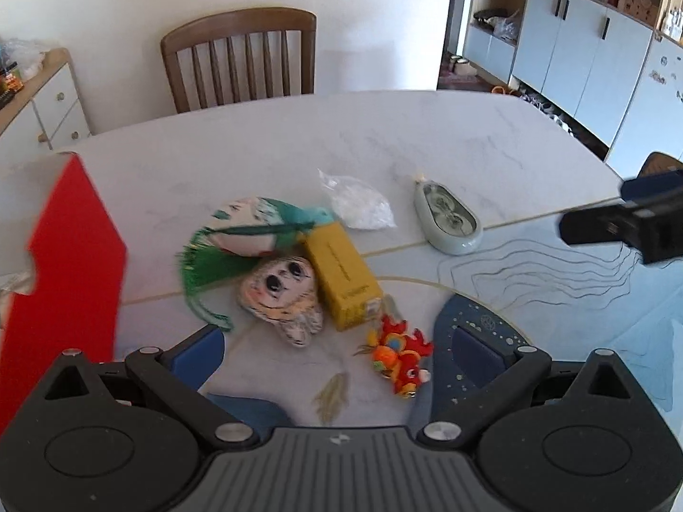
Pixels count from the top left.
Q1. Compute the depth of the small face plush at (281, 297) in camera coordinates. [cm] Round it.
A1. Roughly 21 cm.

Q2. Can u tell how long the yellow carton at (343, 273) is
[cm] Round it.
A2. close to 8 cm

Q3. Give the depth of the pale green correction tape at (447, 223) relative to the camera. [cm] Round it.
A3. About 29 cm.

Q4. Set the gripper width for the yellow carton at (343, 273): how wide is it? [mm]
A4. Just about 34 mm.

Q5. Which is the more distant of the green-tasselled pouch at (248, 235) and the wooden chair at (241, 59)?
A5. I'd go with the wooden chair.

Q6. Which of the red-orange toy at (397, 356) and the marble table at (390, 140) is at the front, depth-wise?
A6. That would be the red-orange toy.

